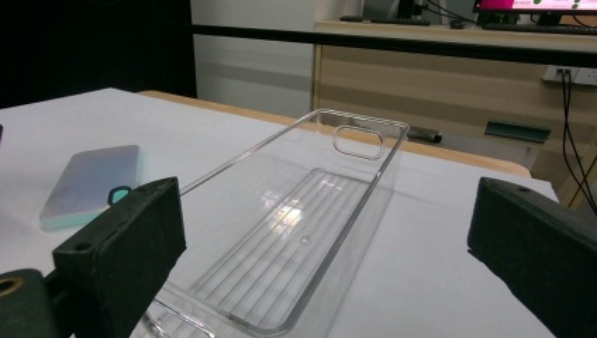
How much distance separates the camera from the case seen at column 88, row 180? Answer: approx. 0.31 metres
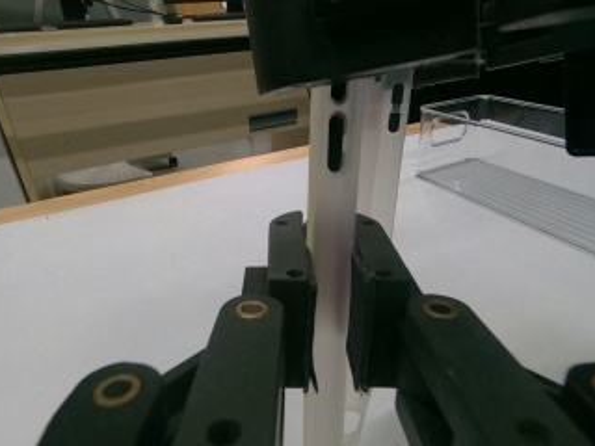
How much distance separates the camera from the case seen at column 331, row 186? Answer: approx. 0.08 metres
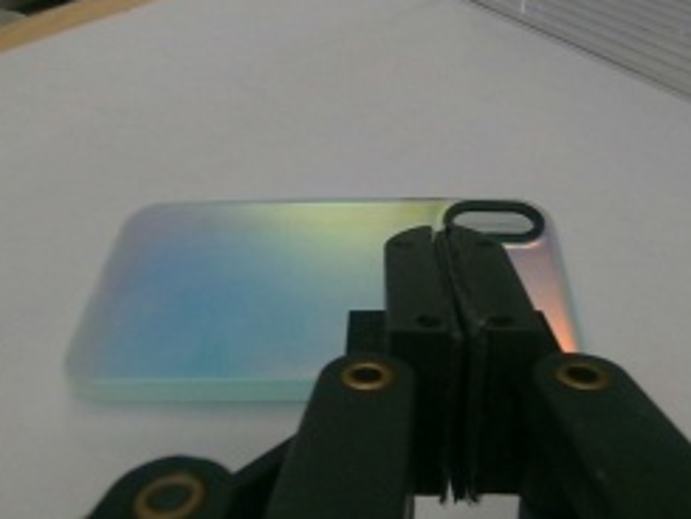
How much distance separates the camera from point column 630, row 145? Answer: approx. 0.24 metres
